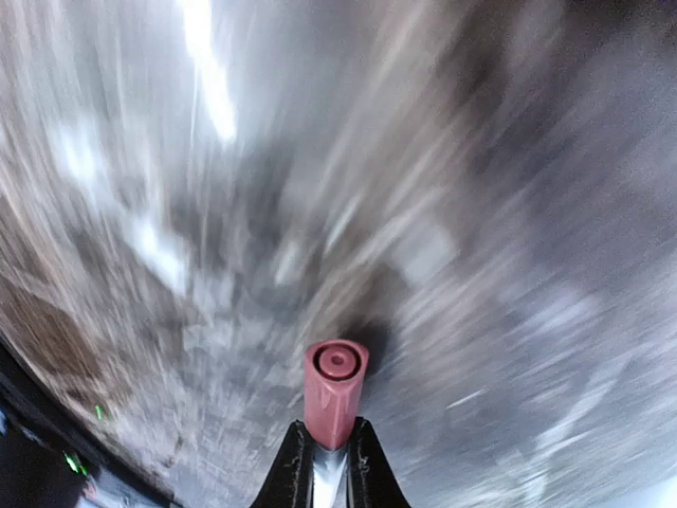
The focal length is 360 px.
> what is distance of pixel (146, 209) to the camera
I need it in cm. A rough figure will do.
7cm
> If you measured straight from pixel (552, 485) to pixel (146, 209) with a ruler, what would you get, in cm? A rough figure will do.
22cm
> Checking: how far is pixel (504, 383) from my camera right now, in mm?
92mm
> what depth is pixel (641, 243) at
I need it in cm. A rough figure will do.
6cm
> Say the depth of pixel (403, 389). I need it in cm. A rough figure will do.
10cm
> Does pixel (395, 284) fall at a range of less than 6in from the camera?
yes
